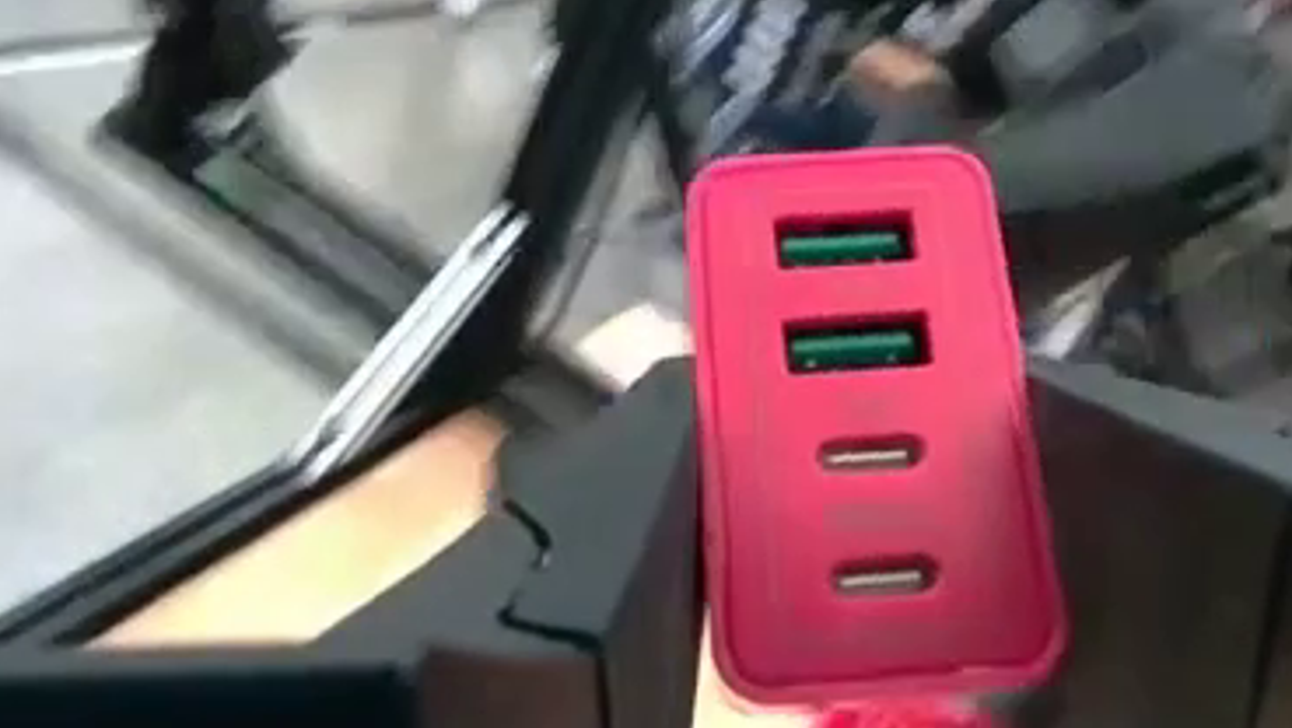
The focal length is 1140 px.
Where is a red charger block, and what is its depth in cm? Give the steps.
Position in the image: (880, 544)
Opposite edges: (856, 150), (891, 695)
Apparent size = sqrt((891 - 856)**2 + (695 - 150)**2) = 546 px
Physical size ~ 4.5 cm
Depth = focal length * physical size / apparent size = 1140 * 4.5 / 546 = 9.4 cm
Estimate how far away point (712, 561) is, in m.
0.088
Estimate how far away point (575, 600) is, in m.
0.062
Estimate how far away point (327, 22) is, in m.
2.982
